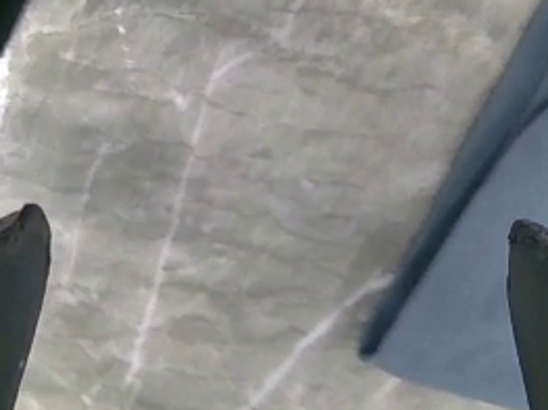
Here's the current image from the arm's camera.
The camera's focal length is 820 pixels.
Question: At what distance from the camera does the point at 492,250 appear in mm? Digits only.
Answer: 212

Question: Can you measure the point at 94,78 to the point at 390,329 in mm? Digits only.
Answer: 101

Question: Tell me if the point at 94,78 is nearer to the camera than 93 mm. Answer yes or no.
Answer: no

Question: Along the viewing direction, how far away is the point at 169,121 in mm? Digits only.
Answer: 203

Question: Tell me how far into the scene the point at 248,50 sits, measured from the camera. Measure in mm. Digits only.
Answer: 198

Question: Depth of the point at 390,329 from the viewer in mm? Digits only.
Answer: 221

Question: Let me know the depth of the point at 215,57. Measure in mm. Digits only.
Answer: 198

